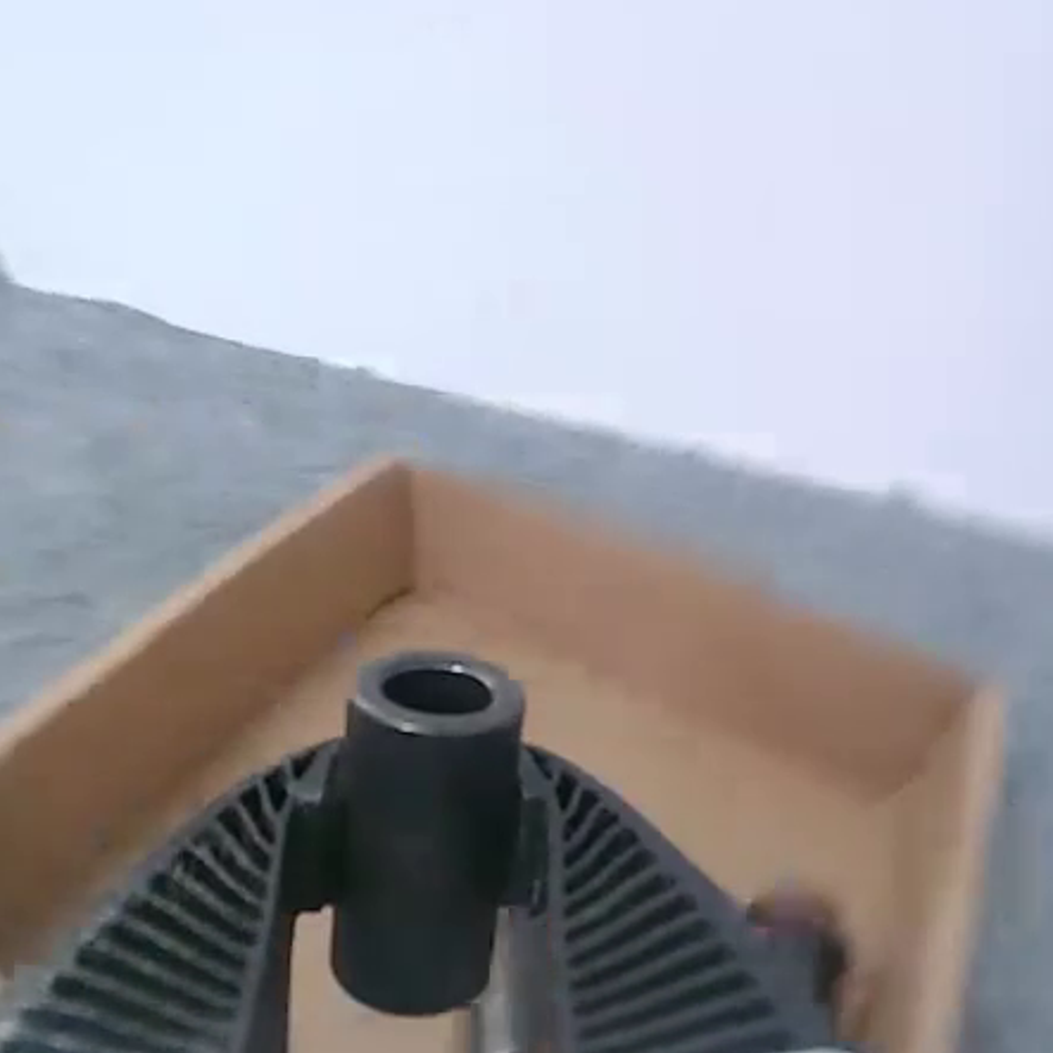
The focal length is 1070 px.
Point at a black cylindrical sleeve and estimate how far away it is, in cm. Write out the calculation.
Location: (431, 821)
Edge pixels: (333, 830), (518, 835)
Size in pixels = √((518 - 333)² + (835 - 830)²) = 185 px
Actual size ≈ 1.9 cm
Distance = focal length × actual size / size in pixels = 1070 × 1.9 / 185 = 11.0 cm
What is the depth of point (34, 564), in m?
0.294
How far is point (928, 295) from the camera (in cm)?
33.8
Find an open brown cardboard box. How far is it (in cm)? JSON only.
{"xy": [136, 723], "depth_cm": 21.1}
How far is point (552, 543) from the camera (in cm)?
26.6
